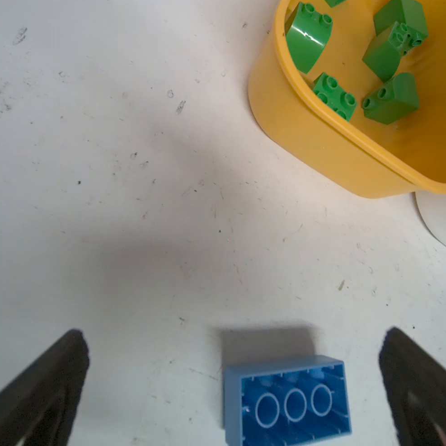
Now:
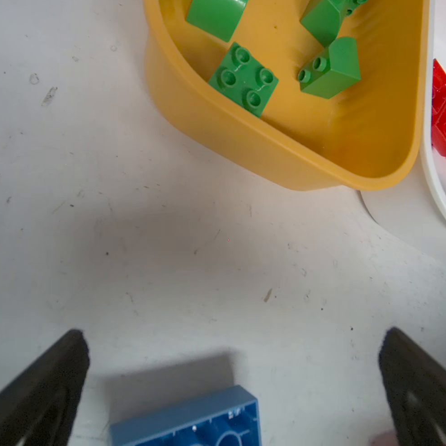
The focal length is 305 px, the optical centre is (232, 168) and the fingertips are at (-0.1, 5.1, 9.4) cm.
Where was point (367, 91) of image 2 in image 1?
[423, 119]
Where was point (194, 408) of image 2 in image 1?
[290, 362]
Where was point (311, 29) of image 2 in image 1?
[372, 67]
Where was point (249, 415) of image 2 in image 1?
[336, 376]
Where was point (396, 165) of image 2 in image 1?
out of view
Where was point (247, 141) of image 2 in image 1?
[331, 145]
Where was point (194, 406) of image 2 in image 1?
[289, 361]
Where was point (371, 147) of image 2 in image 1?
[432, 162]
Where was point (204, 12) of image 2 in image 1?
[293, 50]
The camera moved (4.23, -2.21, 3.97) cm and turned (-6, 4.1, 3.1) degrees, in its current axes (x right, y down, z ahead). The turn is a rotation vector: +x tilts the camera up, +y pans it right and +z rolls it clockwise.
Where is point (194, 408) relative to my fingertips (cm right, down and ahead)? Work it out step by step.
Match in image 1: (290, 362)
Lens distortion: small
Without the rotation = (290, 362) rotated by (6, -4.1, -3.1) degrees = (274, 315)
Shift in y = 315 - 408 = -93 px
Pixels from centre = 315 - 168 = 147 px
Depth = (focal length · move down - pixels from centre · move ahead) / shift = (305 · (-2.21) - 147 · 3.97) / (-93) = (-674.05 - 583.59) / (-93) = -1257.64 / (-93) = 13.5 cm
Right of the camera ≈ -1.7 cm
Down from the camera ≈ 10.0 cm
From the fingertips = (right, down, depth) - fingertips = (-1.7, 10.0, 13.5) - (-0.1, 5.1, 9.4) = (-1.6, 4.9, 4.1) cm
Between the fingers? no
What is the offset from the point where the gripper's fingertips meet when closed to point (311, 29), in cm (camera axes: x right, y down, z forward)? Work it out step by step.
Match in image 1: (372, 67)
Lens distortion: small
Without the rotation = (372, 67) rotated by (6, -4.1, -3.1) degrees = (345, 27)
Shift in x = 345 - 311 = 34 px
Pixels from centre = 345 - 232 = 113 px
Depth = (focal length · move right - pixels from centre · move ahead) / shift = (305 · 4.23 - 113 · 3.97) / 34 = (1290.15 - 448.61) / 34 = 841.54 / 34 = 24.8 cm
Right of the camera ≈ 6.4 cm
Down from the camera ≈ -10.5 cm
From the fingertips = (right, down, depth) - fingertips = (6.4, -10.5, 24.8) - (-0.1, 5.1, 9.4) = (6.5, -15.6, 15.4) cm
Between the fingers? no
